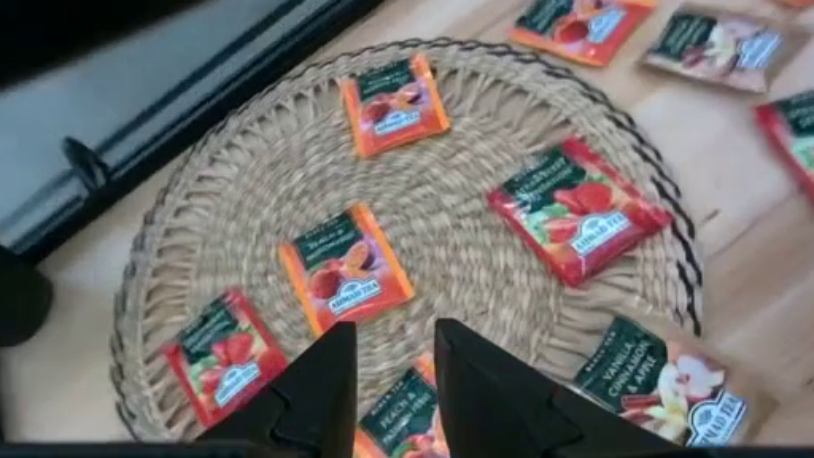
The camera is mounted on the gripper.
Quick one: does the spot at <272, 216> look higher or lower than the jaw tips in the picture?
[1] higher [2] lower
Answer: 1
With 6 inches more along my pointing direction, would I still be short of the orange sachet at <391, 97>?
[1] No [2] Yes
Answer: 2
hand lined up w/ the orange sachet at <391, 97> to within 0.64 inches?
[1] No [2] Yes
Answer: 1
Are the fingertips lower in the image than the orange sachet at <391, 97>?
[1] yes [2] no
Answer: 1
